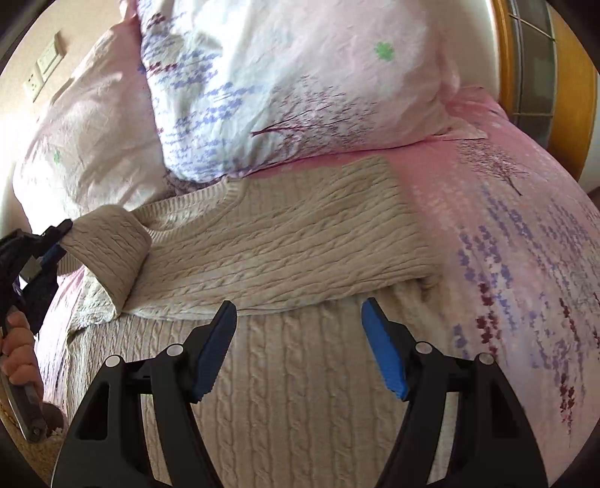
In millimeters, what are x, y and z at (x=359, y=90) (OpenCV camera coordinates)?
(62, -160, 197)

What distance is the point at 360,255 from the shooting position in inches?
6.54

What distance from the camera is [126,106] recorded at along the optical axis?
21.0cm

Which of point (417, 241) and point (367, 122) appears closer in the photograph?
point (417, 241)

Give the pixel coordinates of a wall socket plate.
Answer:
(44,70)

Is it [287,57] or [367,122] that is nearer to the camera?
[287,57]

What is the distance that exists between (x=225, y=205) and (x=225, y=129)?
0.304 ft

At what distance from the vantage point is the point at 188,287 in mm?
204

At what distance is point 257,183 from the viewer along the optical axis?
271 mm

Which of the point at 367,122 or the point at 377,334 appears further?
the point at 367,122

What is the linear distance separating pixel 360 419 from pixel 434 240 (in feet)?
0.473

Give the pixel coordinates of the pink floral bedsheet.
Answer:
(525, 240)

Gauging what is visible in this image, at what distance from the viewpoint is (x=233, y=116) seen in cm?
22.4

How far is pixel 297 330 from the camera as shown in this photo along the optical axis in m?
0.149

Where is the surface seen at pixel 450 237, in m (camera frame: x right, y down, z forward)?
(0.126, -0.005, 0.163)

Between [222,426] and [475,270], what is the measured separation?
0.214 metres

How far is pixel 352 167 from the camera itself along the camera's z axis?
0.679 ft

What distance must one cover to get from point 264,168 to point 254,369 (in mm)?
235

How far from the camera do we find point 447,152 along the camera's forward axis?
0.232 meters
